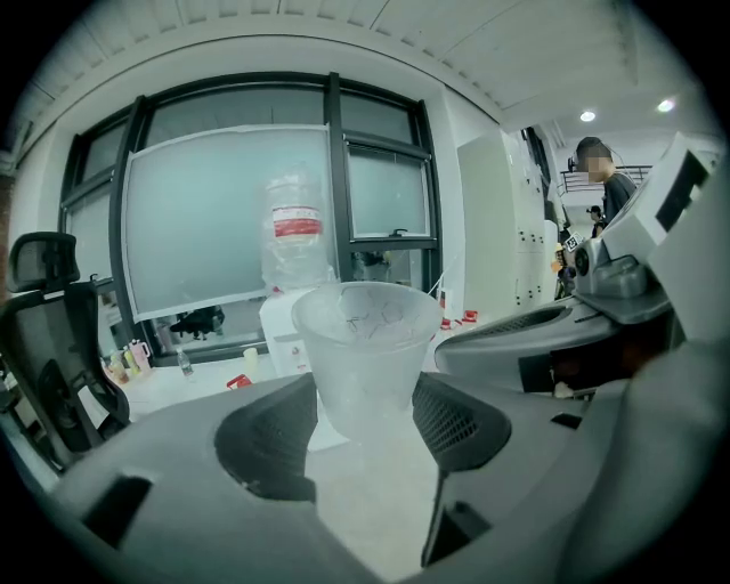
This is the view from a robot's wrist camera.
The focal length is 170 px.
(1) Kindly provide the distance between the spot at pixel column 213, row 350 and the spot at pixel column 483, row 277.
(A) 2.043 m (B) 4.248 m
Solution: A
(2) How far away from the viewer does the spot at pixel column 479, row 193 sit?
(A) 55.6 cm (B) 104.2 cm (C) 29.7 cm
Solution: B
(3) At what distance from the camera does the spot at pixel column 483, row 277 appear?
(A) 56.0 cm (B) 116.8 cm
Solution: B
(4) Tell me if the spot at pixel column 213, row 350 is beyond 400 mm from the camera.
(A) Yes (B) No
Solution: A
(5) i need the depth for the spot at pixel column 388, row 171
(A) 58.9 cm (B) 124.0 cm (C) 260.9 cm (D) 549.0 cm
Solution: B
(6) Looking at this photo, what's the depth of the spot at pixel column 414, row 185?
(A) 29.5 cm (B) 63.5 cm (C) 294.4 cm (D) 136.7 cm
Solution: D
